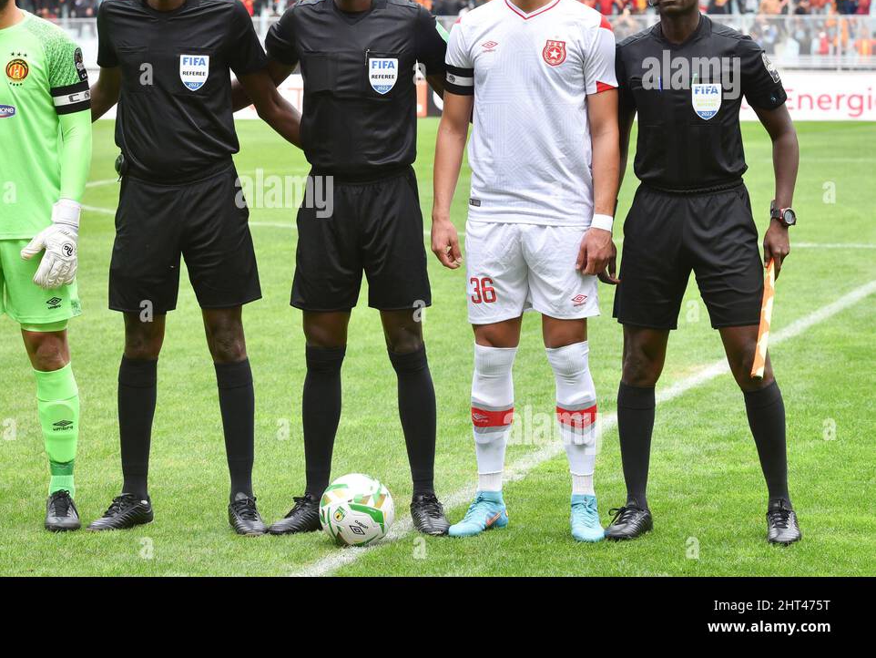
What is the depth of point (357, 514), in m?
11.578
